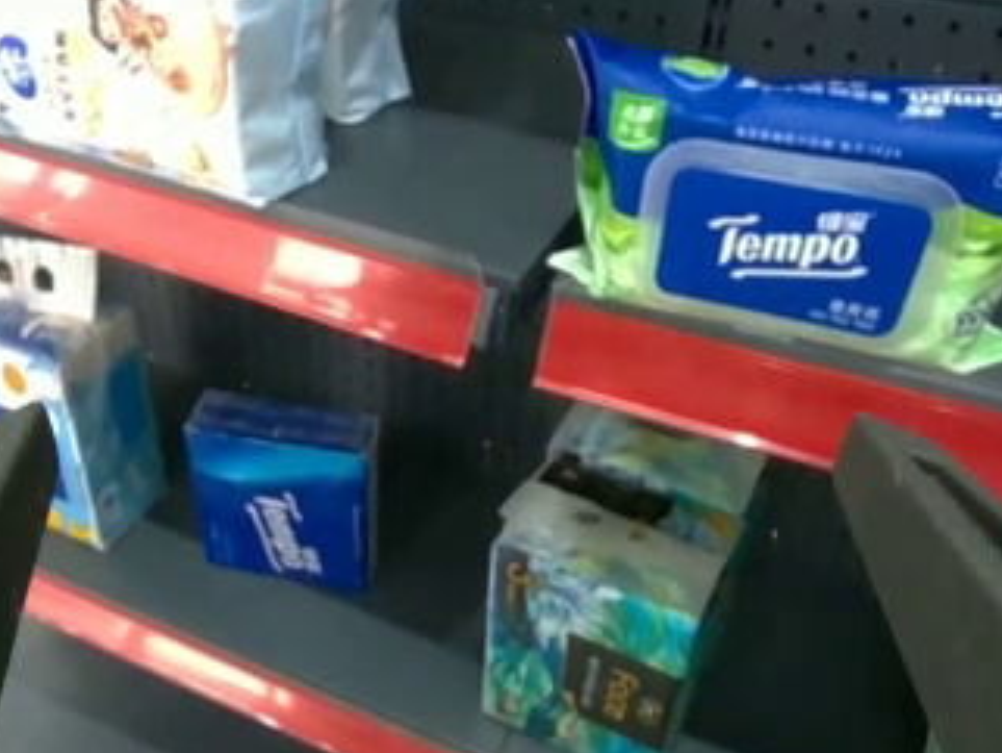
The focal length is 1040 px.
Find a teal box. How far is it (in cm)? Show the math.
Position in the image: (610, 601)
Edges: (490, 553), (707, 623)
Apparent size = √((707 - 490)² + (623 - 553)²) = 228 px
True size ≈ 13.8 cm
Depth = focal length · true size / apparent size = 1040 · 13.8 / 228 = 62.9 cm
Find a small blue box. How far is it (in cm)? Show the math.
Position in the image: (285, 492)
Edges: (189, 476), (374, 507)
Apparent size = √((374 - 189)² + (507 - 476)²) = 188 px
True size ≈ 15.8 cm
Depth = focal length · true size / apparent size = 1040 · 15.8 / 188 = 87.4 cm
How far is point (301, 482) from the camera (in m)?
0.83
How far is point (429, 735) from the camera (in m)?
0.78
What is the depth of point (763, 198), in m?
0.40
